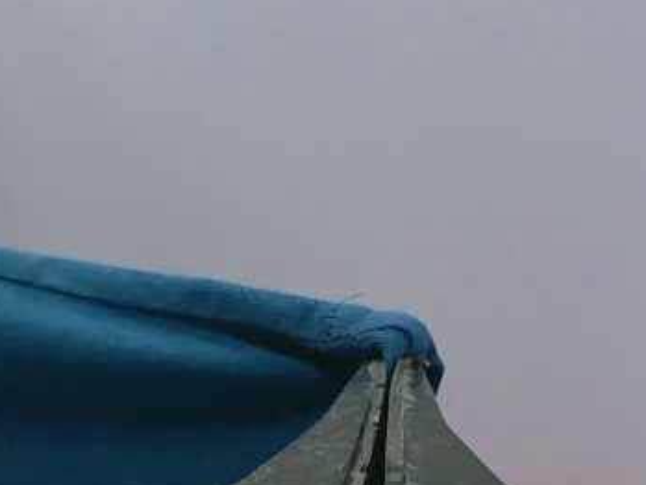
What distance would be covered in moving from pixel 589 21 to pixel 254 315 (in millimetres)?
542

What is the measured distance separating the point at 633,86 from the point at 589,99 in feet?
0.127

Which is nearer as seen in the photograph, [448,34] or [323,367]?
[323,367]

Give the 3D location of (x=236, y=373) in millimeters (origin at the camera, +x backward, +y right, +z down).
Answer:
(-168, -19, 30)

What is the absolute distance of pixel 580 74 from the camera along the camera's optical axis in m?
0.621

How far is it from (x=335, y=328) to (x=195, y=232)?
67.1 cm

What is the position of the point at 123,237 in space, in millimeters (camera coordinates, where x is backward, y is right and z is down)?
(-858, -223, -4)

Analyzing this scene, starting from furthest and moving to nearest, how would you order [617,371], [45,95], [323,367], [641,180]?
[45,95]
[617,371]
[641,180]
[323,367]

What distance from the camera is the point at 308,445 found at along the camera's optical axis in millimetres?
98

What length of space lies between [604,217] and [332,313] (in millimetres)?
544

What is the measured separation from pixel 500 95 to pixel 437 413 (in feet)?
1.918

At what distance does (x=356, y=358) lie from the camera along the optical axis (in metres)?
0.157

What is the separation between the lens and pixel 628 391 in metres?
0.673

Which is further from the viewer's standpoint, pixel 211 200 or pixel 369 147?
pixel 211 200

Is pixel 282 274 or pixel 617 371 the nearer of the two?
pixel 617 371

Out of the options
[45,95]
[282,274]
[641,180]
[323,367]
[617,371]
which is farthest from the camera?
[45,95]

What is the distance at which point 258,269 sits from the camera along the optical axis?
799mm

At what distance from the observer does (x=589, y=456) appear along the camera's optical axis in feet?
2.316

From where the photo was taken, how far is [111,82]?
810 mm

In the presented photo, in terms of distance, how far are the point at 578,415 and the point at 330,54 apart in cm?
43.0

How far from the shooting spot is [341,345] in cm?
15.9

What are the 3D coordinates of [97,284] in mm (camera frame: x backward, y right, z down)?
(-187, -55, 11)

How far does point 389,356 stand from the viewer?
15.0 centimetres
